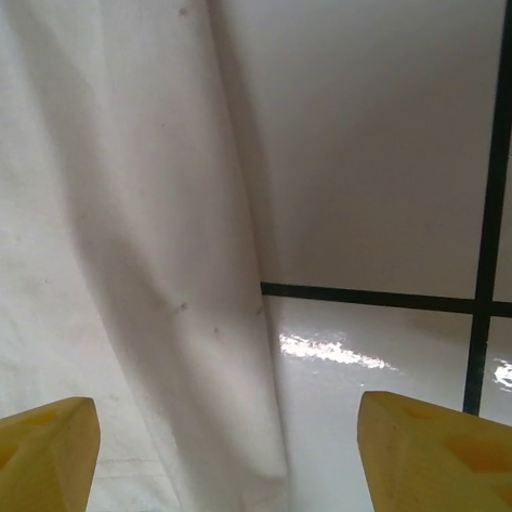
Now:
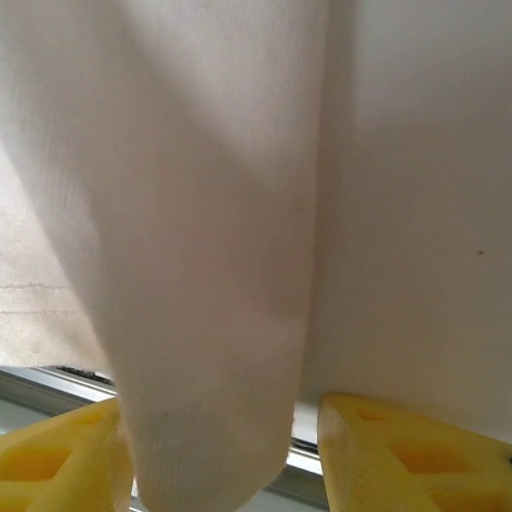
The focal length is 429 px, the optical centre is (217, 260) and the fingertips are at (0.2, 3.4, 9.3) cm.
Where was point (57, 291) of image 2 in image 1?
[149, 463]
